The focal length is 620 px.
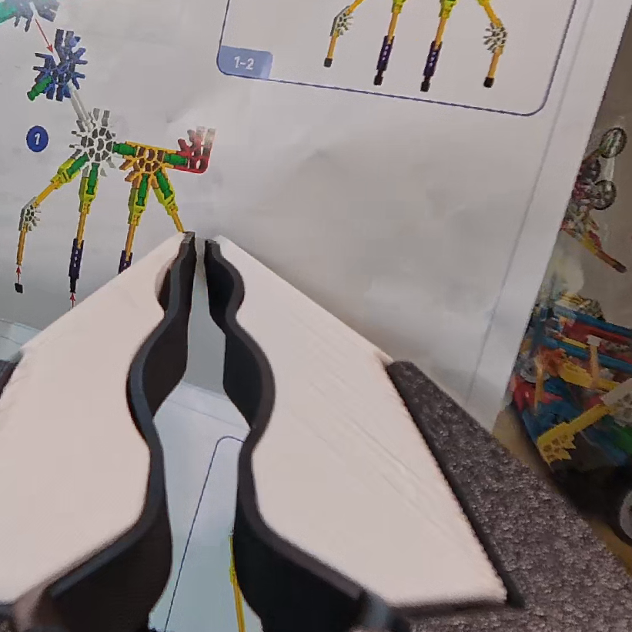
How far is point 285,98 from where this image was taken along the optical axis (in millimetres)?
141

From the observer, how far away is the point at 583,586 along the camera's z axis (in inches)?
2.84

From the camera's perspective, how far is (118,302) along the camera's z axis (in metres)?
0.106

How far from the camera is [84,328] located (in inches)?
3.87

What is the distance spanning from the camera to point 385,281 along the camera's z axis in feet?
0.475

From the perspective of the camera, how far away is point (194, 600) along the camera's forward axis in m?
0.165

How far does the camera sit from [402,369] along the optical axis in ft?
0.327
